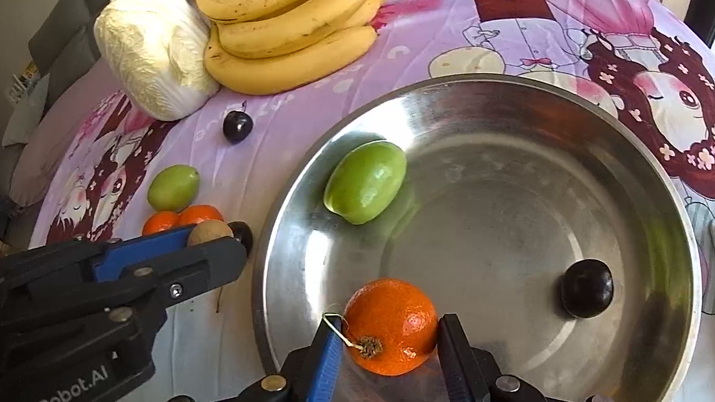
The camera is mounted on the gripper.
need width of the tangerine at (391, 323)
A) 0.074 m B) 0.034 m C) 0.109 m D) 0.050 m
B
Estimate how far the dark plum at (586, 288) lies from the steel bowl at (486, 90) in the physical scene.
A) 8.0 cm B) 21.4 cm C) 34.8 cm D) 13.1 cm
D
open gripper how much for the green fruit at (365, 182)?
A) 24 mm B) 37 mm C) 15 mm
B
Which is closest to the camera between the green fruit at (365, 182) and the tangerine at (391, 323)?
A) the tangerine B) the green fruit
A
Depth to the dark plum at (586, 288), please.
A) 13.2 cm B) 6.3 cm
A
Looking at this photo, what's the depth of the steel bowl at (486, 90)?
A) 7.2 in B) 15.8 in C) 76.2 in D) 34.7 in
A
